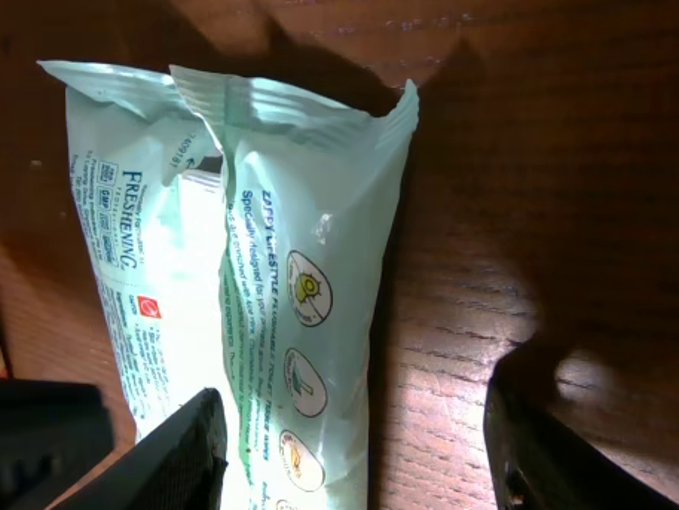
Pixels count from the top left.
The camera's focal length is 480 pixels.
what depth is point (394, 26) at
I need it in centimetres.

8.5 centimetres

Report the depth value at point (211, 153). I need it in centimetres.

8.8 centimetres

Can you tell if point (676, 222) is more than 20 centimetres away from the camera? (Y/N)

N

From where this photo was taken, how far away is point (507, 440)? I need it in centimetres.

8.2 centimetres

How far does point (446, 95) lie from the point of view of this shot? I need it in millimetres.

84 millimetres

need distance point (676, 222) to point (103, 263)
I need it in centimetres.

10.7 centimetres

